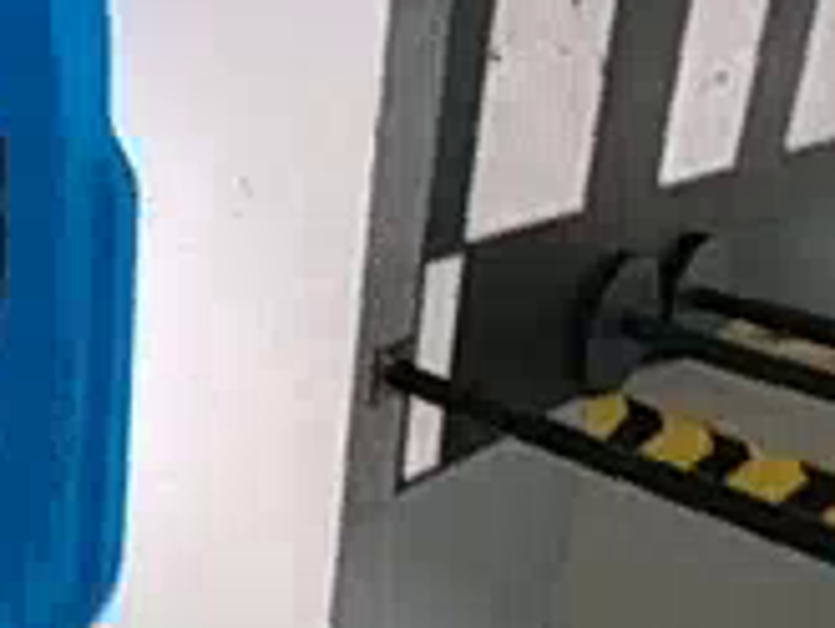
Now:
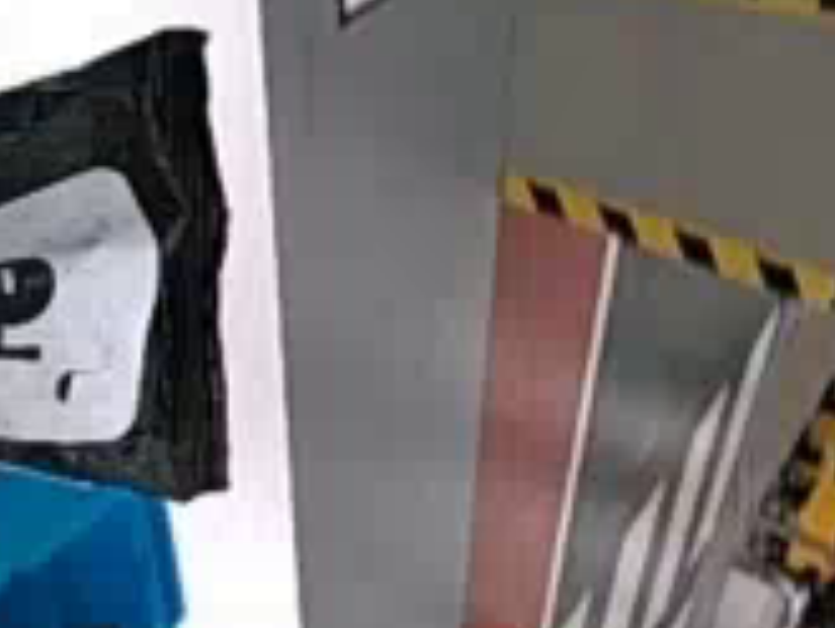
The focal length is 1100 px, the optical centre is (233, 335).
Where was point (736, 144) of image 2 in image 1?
out of view
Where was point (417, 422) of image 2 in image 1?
out of view
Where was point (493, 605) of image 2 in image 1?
out of view
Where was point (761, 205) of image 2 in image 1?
out of view
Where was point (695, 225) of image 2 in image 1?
out of view
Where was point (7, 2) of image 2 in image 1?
out of view
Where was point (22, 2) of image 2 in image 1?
out of view
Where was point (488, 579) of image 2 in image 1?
out of view
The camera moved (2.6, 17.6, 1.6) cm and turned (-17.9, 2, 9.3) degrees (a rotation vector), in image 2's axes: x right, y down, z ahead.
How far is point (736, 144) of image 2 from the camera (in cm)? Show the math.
Same point in image 1: out of view, so can't triangulate
Depth ≈ 230.6 cm
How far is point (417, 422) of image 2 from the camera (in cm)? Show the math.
Same point in image 1: out of view, so can't triangulate
Depth ≈ 292.1 cm
